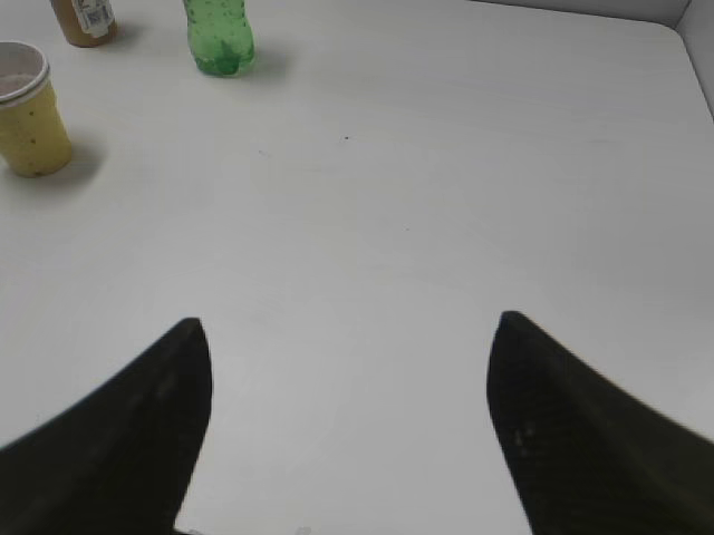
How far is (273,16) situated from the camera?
591 millimetres

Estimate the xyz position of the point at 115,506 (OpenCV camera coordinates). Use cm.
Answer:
(-3.3, 3.5, 7.4)

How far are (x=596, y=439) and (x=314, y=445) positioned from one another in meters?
0.266

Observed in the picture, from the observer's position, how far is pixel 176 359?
99mm

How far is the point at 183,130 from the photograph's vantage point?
47.7 cm

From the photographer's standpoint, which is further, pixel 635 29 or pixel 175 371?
pixel 635 29

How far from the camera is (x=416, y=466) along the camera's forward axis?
31.5cm

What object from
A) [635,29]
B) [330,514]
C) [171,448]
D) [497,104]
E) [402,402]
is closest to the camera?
[171,448]

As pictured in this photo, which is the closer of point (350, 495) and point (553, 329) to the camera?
point (350, 495)

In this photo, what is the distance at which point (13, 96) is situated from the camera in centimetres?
38.0

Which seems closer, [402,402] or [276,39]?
[402,402]

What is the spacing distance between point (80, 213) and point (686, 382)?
1.441 feet

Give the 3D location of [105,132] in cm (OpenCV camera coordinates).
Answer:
(-21.7, -9.8, 47.1)

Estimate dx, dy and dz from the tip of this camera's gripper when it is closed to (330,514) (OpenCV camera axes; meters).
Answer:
(-0.014, 0.119, 0.177)

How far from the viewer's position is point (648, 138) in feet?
1.626

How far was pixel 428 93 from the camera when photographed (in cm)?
52.4

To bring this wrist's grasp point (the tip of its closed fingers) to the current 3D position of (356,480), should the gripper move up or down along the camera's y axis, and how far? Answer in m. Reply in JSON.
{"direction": "down", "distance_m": 0.106}

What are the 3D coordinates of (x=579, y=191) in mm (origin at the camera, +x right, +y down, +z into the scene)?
(181, -46, 452)

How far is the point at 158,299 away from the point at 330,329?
119 millimetres

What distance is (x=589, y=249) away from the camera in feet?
1.364

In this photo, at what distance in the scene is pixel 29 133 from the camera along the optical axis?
1.329 feet

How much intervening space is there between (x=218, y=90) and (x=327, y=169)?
5.65 inches

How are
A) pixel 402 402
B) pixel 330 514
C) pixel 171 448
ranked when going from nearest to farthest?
1. pixel 171 448
2. pixel 330 514
3. pixel 402 402

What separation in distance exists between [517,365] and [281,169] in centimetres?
37.1

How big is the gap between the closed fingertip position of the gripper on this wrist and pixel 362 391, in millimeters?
229

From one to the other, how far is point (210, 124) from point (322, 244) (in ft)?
0.547

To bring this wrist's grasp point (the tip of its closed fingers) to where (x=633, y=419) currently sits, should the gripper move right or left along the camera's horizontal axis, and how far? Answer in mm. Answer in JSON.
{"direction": "right", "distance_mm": 40}
